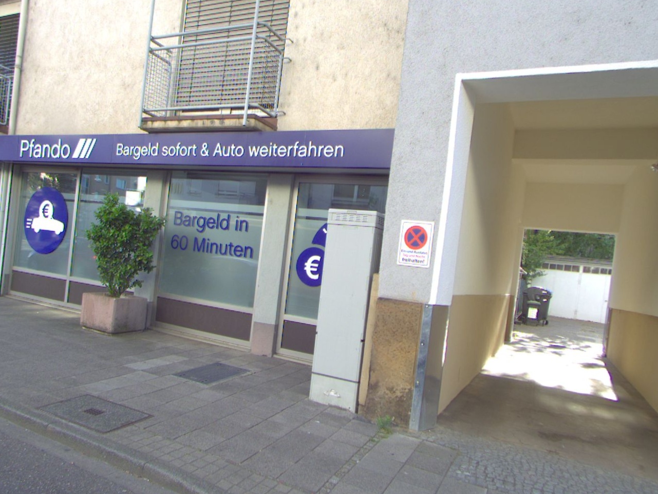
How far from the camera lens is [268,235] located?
6.95m

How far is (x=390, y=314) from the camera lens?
4.73 metres

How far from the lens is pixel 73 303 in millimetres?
8430

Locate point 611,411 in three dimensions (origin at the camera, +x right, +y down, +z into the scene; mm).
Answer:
(3542, 2009, 6673)

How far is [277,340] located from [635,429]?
14.1 feet

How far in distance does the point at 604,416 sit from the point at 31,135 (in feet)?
31.0

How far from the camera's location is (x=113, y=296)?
7474mm

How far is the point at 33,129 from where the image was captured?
29.6 feet

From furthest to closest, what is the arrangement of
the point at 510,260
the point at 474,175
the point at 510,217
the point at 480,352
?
1. the point at 510,260
2. the point at 510,217
3. the point at 480,352
4. the point at 474,175

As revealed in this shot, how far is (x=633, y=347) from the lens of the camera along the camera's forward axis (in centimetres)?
966

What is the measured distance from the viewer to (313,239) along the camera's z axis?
6711mm

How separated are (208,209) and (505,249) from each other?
19.1 ft

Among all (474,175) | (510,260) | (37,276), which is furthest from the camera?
(510,260)

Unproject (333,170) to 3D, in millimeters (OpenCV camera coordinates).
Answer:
(38, -902, 6380)

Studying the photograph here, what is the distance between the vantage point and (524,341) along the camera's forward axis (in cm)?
1522

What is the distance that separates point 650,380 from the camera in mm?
7862

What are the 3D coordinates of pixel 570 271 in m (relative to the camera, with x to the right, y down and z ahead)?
(12.47, 1.29, 27.63)

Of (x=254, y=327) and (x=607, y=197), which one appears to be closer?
(x=254, y=327)

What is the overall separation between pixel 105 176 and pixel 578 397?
8.88 m

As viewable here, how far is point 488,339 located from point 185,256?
5.29 metres

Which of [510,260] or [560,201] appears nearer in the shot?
[510,260]

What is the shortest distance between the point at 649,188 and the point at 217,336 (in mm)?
8002

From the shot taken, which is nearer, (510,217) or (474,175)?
(474,175)
